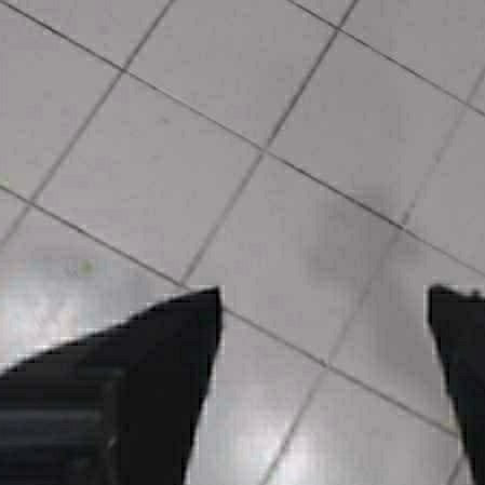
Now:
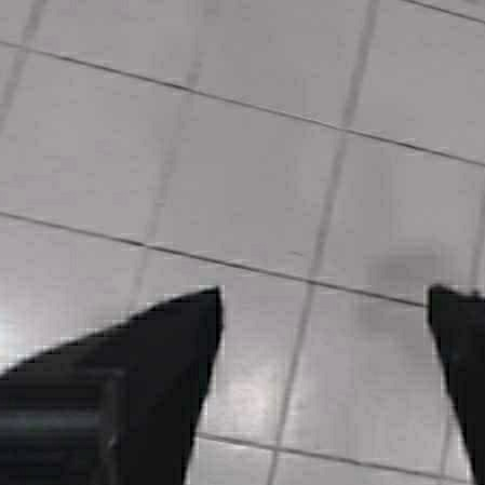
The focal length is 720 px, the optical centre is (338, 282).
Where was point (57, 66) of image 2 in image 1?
[294, 176]
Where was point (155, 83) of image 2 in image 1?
[377, 214]
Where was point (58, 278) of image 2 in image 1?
[243, 377]
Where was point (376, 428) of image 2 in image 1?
out of view
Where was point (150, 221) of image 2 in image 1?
[340, 345]
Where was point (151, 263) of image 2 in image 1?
[331, 385]
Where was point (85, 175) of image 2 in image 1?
[293, 285]
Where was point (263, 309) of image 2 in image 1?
[422, 458]
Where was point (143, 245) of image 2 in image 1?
[328, 366]
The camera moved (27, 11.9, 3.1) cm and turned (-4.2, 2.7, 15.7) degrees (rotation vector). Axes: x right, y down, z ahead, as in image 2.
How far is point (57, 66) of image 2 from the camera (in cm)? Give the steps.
In image 1: (294, 176)
Lens distortion: small
Corrected for the turn = (294, 176) rotated by (4.2, -2.7, -15.7) degrees = (225, 142)
Shift in x = 225 - 57 = 168 px
Pixels from centre = 225 - 338 = -113 px
Depth = (focal length * move right - pixels from centre * move ahead) / shift = (720 * 27 - (-113) * 3.1) / 168 = (19440 - (-350.3)) / 168 = 19790.3 / 168 = 117.8 cm
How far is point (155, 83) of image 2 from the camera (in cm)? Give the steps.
In image 1: (377, 214)
Lens distortion: small
Corrected for the turn = (377, 214) rotated by (4.2, -2.7, -15.7) degrees = (316, 158)
Shift in x = 316 - 155 = 161 px
Pixels from centre = 316 - 338 = -22 px
Depth = (focal length * move right - pixels from centre * move ahead) / shift = (720 * 27 - (-22) * 3.1) / 161 = (19440 - (-68.2)) / 161 = 19508.2 / 161 = 121.2 cm
